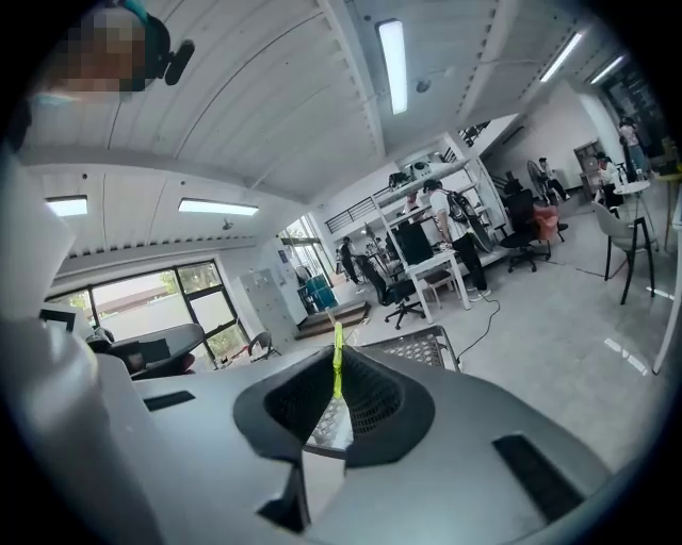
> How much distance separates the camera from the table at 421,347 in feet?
2.3
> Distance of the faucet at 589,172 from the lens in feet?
Not in view.
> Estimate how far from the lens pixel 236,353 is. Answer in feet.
9.4
